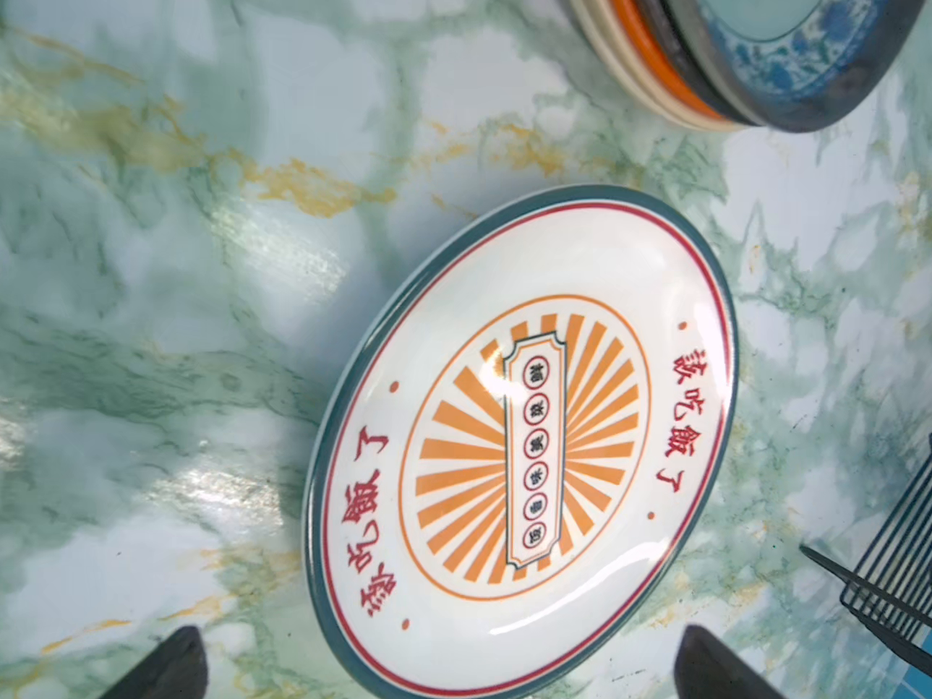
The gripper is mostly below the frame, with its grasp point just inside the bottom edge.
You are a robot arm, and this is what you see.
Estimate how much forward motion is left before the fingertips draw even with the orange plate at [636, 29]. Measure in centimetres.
Projected onto the approach axis, the distance from the fingertips to the orange plate at [636, 29] comes to 7.3cm.
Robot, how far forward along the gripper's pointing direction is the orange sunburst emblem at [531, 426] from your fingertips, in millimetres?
Only counting the approach direction, the orange sunburst emblem at [531, 426] is forward of the fingertip plane by 84mm.
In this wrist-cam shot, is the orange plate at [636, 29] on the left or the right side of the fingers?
In this image, the orange plate at [636, 29] sits on the gripper's right.
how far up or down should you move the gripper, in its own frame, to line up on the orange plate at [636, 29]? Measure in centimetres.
For the arm to point straight at the orange plate at [636, 29], its up/down shift in the gripper's frame is 10.5cm up.
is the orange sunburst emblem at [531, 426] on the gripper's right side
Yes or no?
Yes
